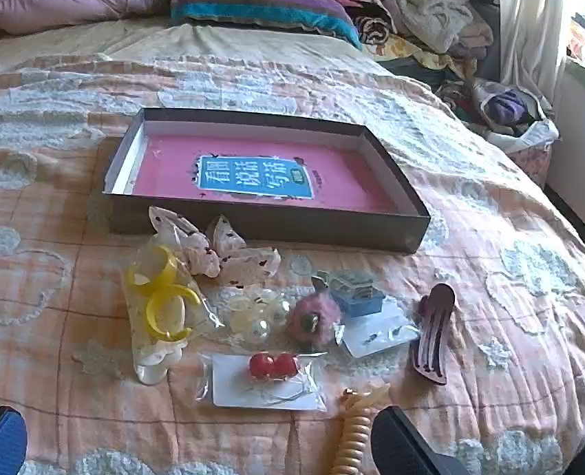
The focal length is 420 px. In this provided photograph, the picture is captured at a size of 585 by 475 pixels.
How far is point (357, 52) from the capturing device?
1.188 metres

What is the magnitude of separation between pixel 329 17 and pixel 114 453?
141.5cm

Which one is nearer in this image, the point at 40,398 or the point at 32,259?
the point at 40,398

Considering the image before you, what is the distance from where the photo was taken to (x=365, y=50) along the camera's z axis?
5.523 feet

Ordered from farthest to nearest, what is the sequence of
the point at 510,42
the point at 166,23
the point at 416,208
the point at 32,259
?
1. the point at 510,42
2. the point at 166,23
3. the point at 416,208
4. the point at 32,259

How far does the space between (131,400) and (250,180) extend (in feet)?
0.911

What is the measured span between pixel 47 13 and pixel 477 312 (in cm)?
140.1

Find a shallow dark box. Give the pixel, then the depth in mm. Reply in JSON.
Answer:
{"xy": [407, 234], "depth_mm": 397}

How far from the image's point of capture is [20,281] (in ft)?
0.921

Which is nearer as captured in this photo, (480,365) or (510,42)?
(480,365)

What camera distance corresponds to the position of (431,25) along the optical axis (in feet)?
5.438

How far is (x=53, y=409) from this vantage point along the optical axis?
0.218 m

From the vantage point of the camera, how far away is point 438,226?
0.458 metres

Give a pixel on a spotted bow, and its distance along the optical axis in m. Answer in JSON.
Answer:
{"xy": [218, 251], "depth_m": 0.315}

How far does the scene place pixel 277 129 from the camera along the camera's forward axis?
0.551m

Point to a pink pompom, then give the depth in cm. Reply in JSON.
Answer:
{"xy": [311, 320], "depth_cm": 28.9}

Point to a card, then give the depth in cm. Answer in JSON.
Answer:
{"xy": [243, 394], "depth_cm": 25.2}

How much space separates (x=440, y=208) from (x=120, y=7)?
1.246 m

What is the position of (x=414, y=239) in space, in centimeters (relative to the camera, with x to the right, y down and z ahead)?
(12.0, 0.0, 40.3)

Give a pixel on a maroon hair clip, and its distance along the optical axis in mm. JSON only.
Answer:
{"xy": [431, 334], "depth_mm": 331}

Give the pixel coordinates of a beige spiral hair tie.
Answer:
(352, 444)

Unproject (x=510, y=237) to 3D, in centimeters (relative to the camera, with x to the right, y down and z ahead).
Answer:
(28.0, -0.9, 49.0)

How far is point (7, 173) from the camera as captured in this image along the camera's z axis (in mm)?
395
